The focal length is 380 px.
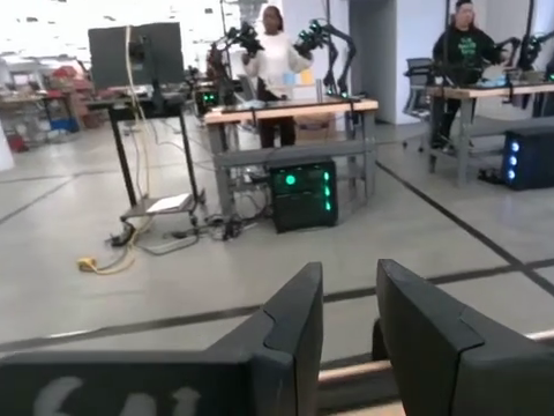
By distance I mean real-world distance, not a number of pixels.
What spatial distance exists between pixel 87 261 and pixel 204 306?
107.2 cm

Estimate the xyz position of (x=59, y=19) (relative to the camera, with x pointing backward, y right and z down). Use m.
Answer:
(-4.916, -2.689, -2.348)

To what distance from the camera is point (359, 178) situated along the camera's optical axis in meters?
3.32

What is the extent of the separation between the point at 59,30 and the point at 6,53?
702 mm

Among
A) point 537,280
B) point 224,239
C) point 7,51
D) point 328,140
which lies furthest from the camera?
point 7,51

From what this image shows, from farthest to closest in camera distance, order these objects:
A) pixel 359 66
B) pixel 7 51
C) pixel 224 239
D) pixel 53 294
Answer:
1. pixel 359 66
2. pixel 7 51
3. pixel 224 239
4. pixel 53 294

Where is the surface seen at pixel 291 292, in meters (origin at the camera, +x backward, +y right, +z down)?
(-0.083, 0.003, 0.019)

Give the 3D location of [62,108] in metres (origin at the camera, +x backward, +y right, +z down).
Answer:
(-5.841, -3.149, -1.478)

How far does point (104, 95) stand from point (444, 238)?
2.54m

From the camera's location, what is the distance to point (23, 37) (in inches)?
194.85

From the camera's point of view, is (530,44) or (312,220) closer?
(312,220)

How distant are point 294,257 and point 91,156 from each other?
168.72 inches

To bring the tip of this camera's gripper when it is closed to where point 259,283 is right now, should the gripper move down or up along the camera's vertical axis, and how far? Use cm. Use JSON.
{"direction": "down", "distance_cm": 40.5}

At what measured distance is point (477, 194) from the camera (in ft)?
9.92

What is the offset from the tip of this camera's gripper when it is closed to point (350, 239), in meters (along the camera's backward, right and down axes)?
(-2.402, 0.481, 0.196)

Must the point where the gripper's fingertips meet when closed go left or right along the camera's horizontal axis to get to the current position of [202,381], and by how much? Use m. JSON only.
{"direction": "left", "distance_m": 0.028}

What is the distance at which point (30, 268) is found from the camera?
2.60 metres

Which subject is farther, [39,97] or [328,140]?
[39,97]

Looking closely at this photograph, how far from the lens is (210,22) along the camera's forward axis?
13.534 feet

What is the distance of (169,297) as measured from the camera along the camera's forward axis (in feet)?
6.85

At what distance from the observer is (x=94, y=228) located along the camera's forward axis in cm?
316.3

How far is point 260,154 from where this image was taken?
2.69 metres

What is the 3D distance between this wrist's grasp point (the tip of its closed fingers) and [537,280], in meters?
2.19

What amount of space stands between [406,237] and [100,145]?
4892 millimetres

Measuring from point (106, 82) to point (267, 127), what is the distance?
1.17m

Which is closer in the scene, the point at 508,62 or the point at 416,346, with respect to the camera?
the point at 416,346

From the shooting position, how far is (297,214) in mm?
2724
